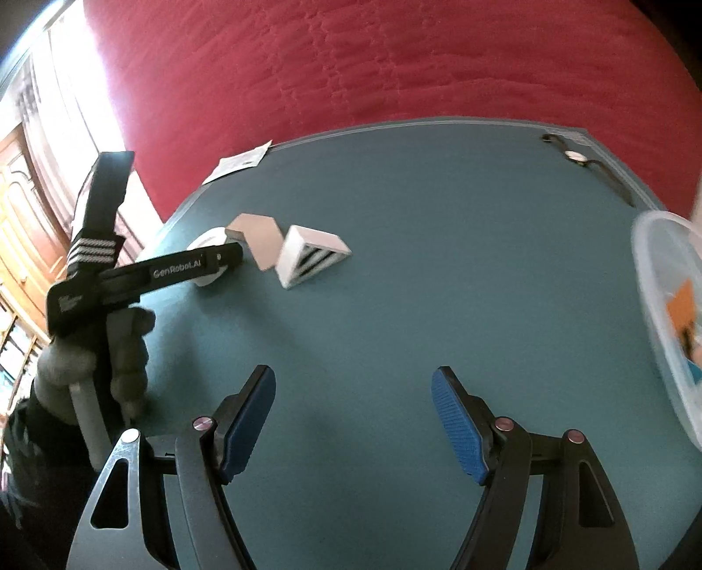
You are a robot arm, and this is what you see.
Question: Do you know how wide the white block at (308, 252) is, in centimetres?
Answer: Maybe 5.1 cm.

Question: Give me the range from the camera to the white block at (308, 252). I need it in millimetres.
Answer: 188 mm.

